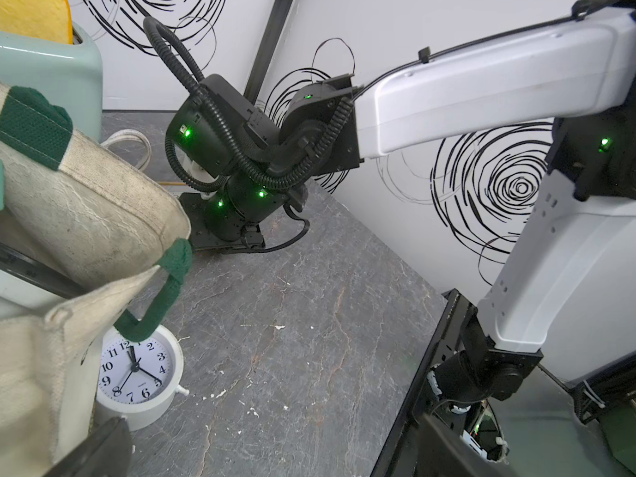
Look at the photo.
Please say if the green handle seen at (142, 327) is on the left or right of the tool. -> Left.
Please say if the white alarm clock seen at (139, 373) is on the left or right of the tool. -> Left.
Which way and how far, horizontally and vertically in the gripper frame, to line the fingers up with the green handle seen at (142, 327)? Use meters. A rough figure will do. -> Left: 0.09 meters and down: 0.05 meters.
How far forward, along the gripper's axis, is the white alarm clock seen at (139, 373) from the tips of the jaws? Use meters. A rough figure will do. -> 0.15 meters.
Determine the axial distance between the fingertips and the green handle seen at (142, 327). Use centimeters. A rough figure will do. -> 10 centimeters.
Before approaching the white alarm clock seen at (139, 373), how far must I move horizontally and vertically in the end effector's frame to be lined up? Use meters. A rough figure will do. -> Left: 0.13 meters and down: 0.14 meters.
